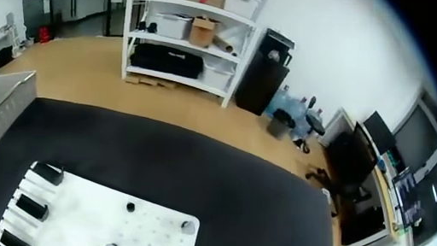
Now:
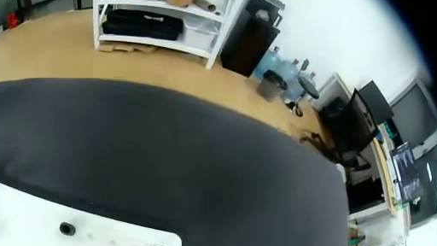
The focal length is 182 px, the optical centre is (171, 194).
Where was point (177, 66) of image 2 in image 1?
[195, 104]
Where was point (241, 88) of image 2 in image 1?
[252, 127]
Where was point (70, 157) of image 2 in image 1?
[131, 167]
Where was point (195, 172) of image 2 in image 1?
[209, 185]
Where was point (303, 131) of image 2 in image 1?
[308, 168]
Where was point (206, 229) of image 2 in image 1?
[215, 219]
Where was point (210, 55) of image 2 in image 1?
[226, 95]
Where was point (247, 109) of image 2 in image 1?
[257, 147]
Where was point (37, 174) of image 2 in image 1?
[107, 174]
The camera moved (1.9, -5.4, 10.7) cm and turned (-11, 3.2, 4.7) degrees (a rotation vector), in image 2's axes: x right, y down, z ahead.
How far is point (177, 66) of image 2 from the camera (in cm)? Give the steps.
In image 1: (195, 104)
Lens distortion: too large to triangulate
Estimated depth ≈ 133.8 cm
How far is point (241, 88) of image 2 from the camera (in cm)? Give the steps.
In image 1: (252, 127)
Lens distortion: too large to triangulate
Estimated depth ≈ 143.1 cm
